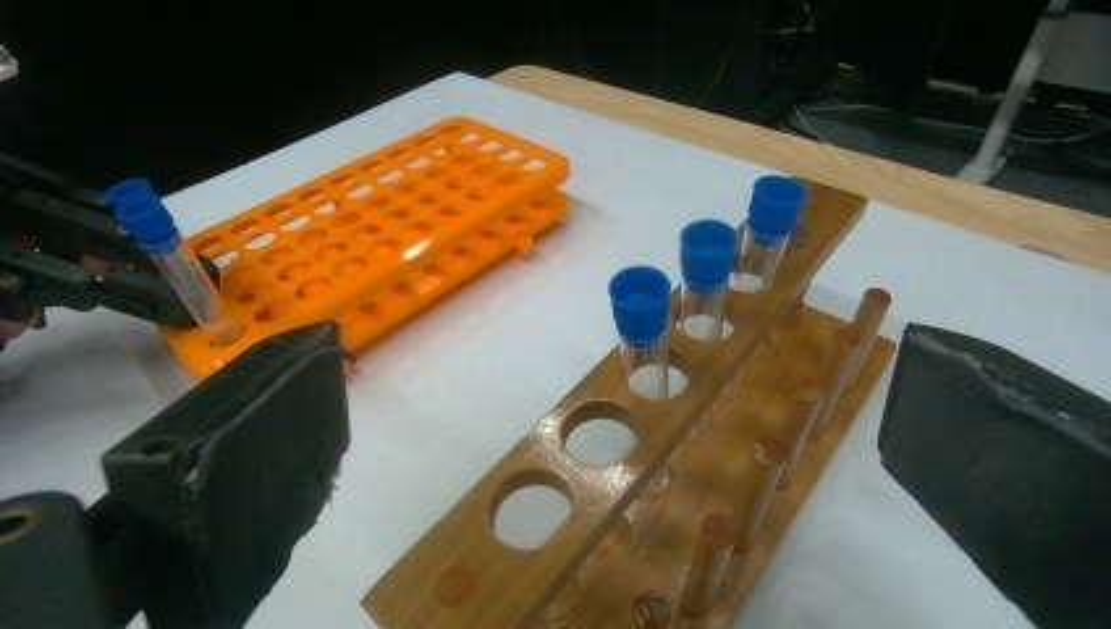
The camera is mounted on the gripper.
Operator: What is the maximum extent of the blue-capped tube located at (776, 203)?
1: 1.5 centimetres
2: 4.1 centimetres
3: 2.9 centimetres
4: 2.1 centimetres
Robot: 2
Operator: The blue-capped tube located at (776, 203) — how wide is it in reality?
1: 4.2 centimetres
2: 7.5 centimetres
3: 2.4 centimetres
4: 1.3 centimetres
Robot: 4
Operator: Quick one: the blue cap located at (638, 284) or the orange plastic rack, which is farther out from the camera?
1: the blue cap
2: the orange plastic rack
Robot: 2
